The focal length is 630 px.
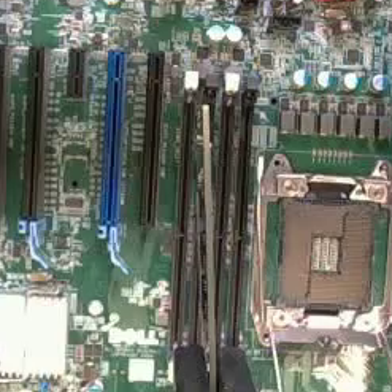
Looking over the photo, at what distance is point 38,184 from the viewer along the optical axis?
1.035 ft

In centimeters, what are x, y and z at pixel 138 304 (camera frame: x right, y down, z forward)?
(-3.0, 5.7, 33.0)

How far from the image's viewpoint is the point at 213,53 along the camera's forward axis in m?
0.325

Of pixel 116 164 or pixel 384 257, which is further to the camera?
pixel 384 257

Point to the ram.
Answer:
[208,227]

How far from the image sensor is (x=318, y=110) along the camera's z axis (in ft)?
1.085

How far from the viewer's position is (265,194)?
33.0cm

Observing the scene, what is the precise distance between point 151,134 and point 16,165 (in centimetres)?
7.2

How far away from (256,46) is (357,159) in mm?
80

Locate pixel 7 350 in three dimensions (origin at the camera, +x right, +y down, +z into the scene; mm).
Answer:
(-99, 81, 323)

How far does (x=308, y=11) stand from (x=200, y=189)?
108mm

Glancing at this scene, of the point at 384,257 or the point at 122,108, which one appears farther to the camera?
the point at 384,257

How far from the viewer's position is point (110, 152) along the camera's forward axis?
0.317m

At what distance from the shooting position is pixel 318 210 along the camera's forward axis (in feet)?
1.095

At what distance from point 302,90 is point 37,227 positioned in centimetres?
15.5

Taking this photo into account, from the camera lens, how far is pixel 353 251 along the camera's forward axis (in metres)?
0.337

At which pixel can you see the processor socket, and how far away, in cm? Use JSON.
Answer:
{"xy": [327, 249], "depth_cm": 33.6}

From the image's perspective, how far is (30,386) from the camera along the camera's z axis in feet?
1.073

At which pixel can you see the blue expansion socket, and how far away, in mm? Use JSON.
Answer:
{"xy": [112, 140], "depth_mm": 317}
